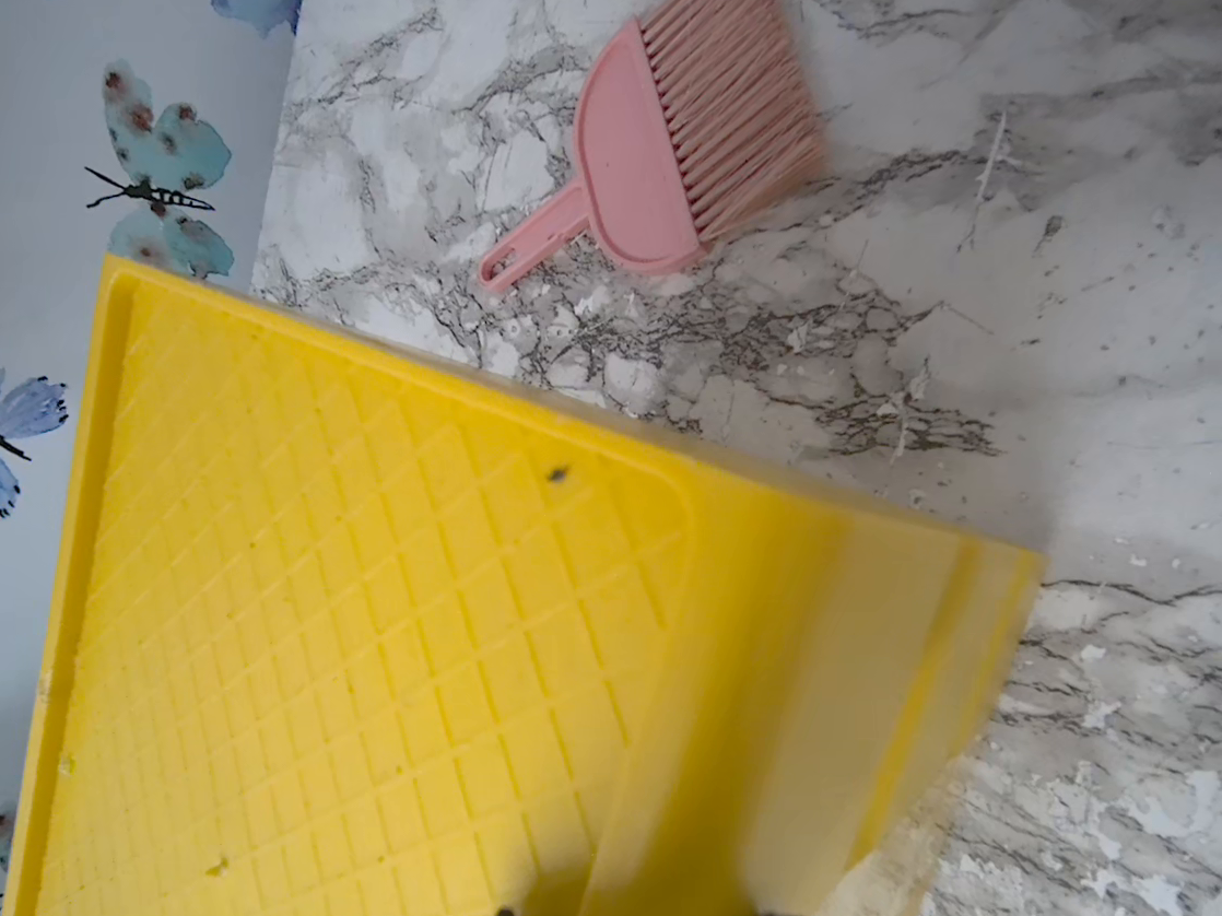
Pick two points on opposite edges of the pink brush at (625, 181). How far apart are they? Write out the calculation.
Actual span ≈ 17.9 cm
Edges: (501, 290), (790, 39)
Span in the image = √((790 - 501)² + (290 - 39)²) = 383 px
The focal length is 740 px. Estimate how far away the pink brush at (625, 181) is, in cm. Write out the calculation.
Distance from the camera = focal length · actual span / span in the image = 740 · 17.9 / 383 = 34.6 cm
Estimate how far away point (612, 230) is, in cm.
36.2
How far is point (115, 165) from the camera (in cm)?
54.1
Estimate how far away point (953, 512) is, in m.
0.27
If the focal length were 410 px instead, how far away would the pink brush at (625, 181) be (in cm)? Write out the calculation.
Distance from the camera = focal length · actual span / span in the image = 410 · 17.9 / 383 = 19.2 cm
